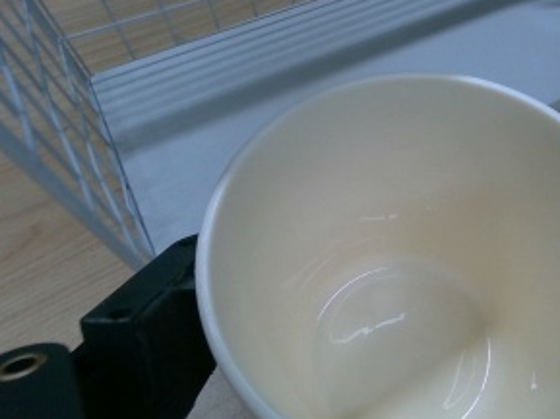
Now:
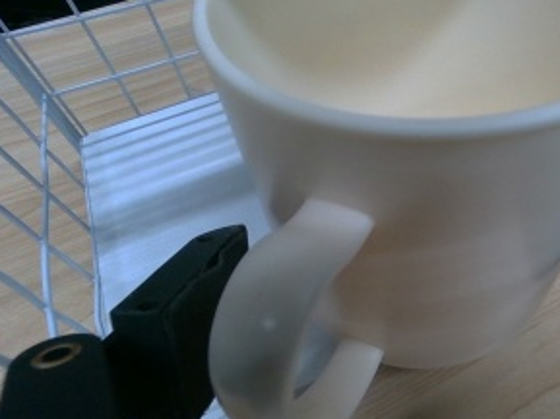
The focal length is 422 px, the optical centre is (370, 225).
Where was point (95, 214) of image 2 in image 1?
[113, 133]
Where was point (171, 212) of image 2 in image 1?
[176, 129]
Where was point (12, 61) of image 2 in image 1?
[34, 9]
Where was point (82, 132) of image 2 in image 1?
[88, 74]
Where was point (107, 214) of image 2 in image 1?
[123, 133]
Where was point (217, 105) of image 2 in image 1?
[202, 50]
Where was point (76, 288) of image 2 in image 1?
[102, 192]
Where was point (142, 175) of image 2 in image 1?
[147, 104]
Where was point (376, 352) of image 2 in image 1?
hidden
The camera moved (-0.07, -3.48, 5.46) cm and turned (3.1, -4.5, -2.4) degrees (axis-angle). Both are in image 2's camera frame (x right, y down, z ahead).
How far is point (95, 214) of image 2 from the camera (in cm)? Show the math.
In image 1: (113, 133)
Lens distortion: small
With the camera's turn undone = (113, 133) rotated by (-3.1, 4.5, 2.4) degrees = (162, 151)
Shift in x = 162 - 95 = 67 px
Pixels from centre = 162 - 370 = -208 px
Depth = (focal length * move right - pixels from centre * move ahead) / shift = (422 * (-0.07) - (-208) * 5.46) / 67 = (-29.54 - (-1135.68)) / 67 = 1106.14 / 67 = 16.5 cm
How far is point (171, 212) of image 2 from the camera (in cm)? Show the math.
In image 1: (176, 129)
Lens distortion: small
With the camera's turn undone = (176, 129) rotated by (-3.1, 4.5, 2.4) degrees = (220, 148)
Shift in y = 148 - 212 = -64 px
Pixels from centre = 148 - 225 = -77 px
Depth = (focal length * move down - pixels from centre * move ahead) / shift = (422 * (-3.48) - (-77) * 5.46) / (-64) = (-1468.56 - (-420.42)) / (-64) = -1048.14 / (-64) = 16.4 cm
